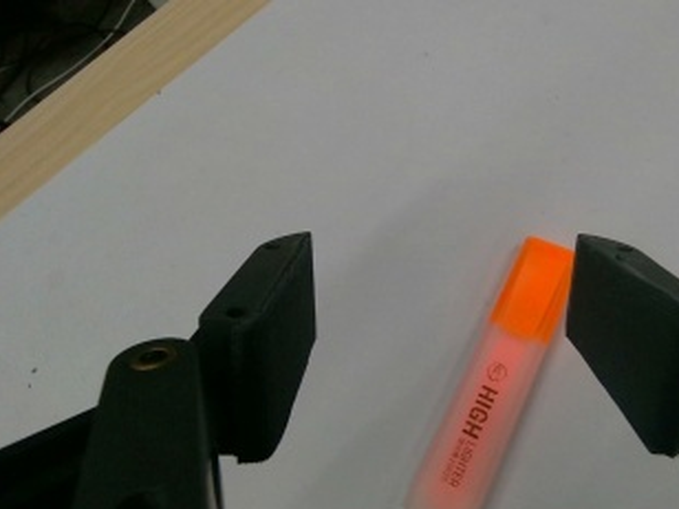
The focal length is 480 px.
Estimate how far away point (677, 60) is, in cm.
22.5
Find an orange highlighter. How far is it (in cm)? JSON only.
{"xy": [490, 386], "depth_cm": 17.5}
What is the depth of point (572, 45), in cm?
23.9
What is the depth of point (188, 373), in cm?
6.6
